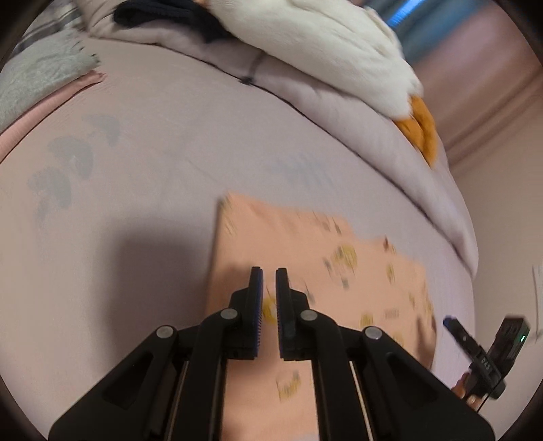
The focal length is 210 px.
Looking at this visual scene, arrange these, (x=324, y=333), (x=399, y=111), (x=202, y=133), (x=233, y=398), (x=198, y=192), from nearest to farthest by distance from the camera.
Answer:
1. (x=324, y=333)
2. (x=233, y=398)
3. (x=198, y=192)
4. (x=202, y=133)
5. (x=399, y=111)

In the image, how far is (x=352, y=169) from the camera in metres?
0.330

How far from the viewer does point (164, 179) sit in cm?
16.9

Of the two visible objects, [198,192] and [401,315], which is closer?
[198,192]

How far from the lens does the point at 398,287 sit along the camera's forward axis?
0.836ft

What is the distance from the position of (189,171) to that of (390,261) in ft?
0.940

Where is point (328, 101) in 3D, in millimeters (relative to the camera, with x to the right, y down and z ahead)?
(96, -208, 306)

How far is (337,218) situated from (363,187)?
0.116 m

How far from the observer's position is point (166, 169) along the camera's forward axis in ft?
0.572

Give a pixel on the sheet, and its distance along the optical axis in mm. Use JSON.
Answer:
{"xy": [153, 210], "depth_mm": 153}

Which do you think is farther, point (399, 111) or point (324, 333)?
point (399, 111)

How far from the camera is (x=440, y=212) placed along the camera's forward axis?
1.316 feet

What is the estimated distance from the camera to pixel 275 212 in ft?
0.654

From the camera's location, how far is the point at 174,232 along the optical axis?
0.508 feet

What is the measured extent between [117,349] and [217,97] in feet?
1.016

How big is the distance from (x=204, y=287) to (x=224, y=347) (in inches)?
3.67

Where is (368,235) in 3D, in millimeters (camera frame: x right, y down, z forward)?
(138, 19, 275)

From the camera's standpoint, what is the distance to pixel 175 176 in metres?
0.176
